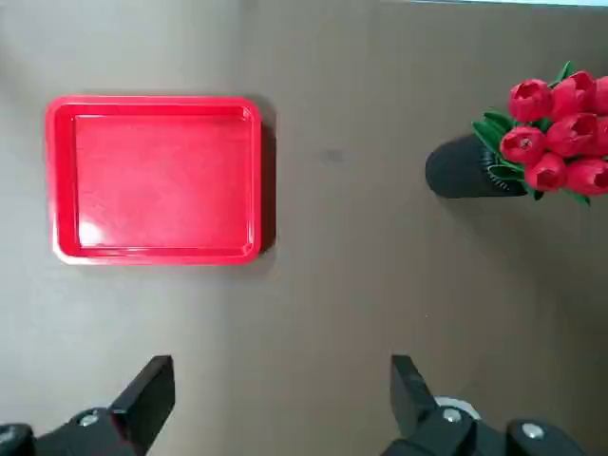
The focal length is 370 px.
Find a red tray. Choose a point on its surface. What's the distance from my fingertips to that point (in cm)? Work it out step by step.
Where the fingertips would meet: pixel (285, 358), depth ≈ 15.6 cm
Red tray: pixel (153, 176), depth ≈ 60.6 cm
Forward = object depth - fingertip depth = 60.6 - 15.6 = 45.0 cm
Right of the fingertips ≈ -24.2 cm
Down from the fingertips ≈ -14.3 cm
Total distance = √(forward² + right² + down²) = √(45.0² + (-24.2)² + (-14.3)²) = 53.1 cm
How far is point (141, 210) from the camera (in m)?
0.609
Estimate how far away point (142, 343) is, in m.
0.625
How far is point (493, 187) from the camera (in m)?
0.447
